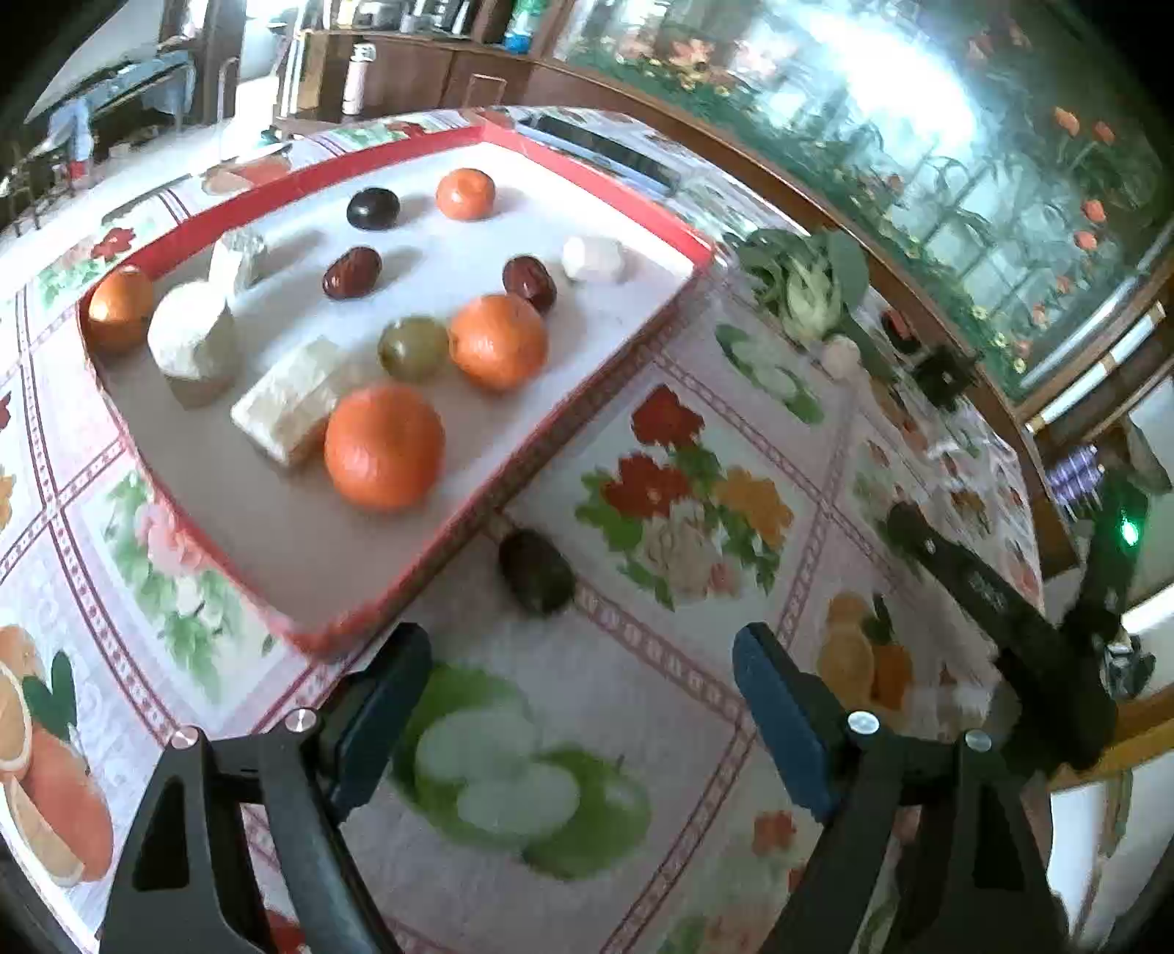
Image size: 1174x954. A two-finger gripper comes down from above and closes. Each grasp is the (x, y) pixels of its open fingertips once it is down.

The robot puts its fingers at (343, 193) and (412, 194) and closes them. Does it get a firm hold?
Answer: No

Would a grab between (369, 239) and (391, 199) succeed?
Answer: Yes

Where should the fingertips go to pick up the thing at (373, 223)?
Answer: [[335, 214], [410, 214]]

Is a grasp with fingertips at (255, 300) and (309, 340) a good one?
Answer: No

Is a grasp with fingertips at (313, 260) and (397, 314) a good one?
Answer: Yes

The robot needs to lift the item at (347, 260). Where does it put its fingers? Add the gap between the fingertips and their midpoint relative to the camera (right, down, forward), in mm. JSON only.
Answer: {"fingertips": [[325, 267], [381, 304]], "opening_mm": 40, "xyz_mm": [-98, -95, 159]}

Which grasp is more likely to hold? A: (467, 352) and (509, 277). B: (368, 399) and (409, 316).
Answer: B

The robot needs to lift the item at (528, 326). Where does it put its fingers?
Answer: [[436, 418], [550, 329]]

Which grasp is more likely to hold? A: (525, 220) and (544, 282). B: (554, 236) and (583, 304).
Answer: B

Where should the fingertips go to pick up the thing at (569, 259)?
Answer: [[536, 257], [634, 278]]

